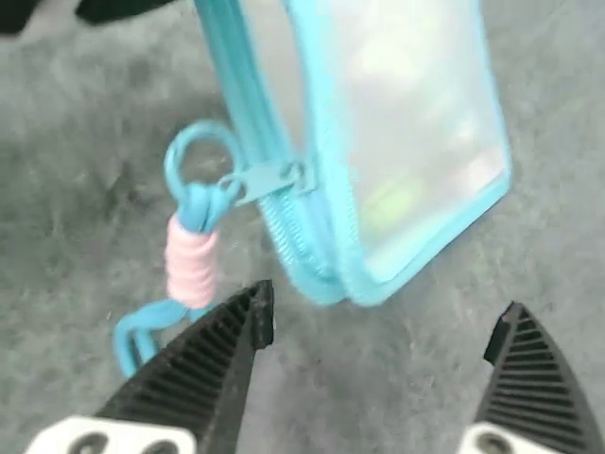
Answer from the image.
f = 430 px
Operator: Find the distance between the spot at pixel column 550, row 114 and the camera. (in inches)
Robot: ~12.5 inches
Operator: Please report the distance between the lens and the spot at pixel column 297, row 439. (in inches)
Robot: ~8.6 inches
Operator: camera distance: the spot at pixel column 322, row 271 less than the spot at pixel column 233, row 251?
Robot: yes
